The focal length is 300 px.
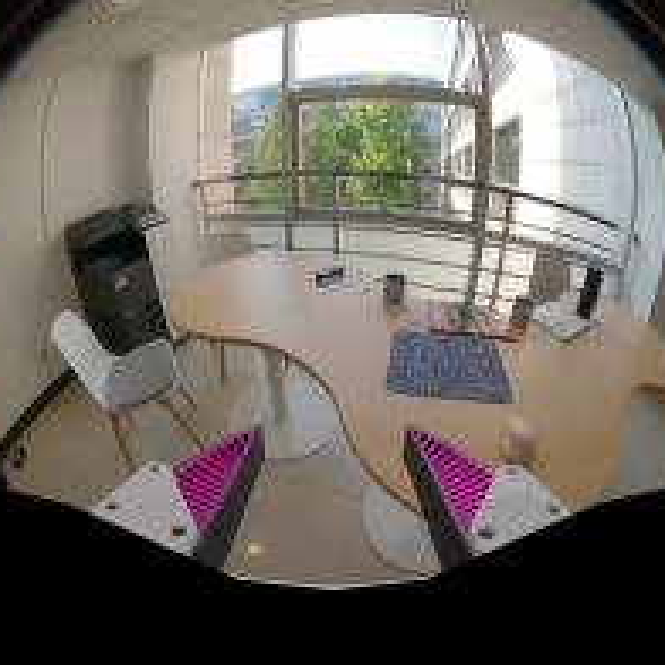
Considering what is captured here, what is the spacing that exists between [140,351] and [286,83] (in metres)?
2.221

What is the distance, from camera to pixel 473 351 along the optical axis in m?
0.727

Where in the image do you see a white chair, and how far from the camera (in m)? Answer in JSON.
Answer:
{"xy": [123, 368], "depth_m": 1.104}

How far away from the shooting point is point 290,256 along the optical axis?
1424 mm

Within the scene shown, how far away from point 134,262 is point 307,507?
5.503 ft

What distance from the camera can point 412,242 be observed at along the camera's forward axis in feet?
7.041

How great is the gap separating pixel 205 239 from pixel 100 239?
0.730m

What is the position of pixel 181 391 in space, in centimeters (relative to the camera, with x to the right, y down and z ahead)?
(-85.7, 34.4, 151.3)

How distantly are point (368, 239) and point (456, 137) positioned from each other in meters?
1.090

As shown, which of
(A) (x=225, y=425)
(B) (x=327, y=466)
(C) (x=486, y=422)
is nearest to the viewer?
(C) (x=486, y=422)

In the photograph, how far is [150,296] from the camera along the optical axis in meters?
1.689

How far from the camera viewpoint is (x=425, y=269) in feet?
7.264

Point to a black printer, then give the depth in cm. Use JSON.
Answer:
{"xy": [117, 273], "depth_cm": 140.0}

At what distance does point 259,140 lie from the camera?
7.110ft

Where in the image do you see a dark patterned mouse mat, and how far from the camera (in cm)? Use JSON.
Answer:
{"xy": [449, 364], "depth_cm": 68.4}

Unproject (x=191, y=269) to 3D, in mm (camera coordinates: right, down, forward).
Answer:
(-1341, -588, 2560)

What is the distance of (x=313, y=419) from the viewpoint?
146.8 cm

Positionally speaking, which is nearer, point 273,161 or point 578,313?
point 578,313

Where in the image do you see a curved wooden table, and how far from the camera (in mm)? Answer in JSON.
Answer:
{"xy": [310, 334], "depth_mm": 813}

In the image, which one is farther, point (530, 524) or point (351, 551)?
point (351, 551)

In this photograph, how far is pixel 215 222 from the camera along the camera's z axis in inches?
103.19

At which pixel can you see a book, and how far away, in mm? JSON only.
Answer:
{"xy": [480, 317], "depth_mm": 873}
